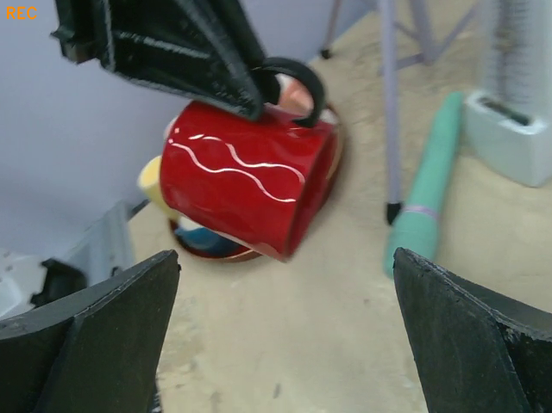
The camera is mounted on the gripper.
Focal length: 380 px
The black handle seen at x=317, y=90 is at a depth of 179 mm.
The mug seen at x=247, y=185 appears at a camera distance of 193 mm.
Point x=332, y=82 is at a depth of 590 mm.
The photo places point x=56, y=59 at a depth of 569 mm.
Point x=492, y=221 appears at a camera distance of 344 mm.
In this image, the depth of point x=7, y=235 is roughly 694 mm.
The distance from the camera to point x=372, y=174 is 452 mm.
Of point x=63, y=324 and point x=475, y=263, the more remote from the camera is point x=475, y=263.
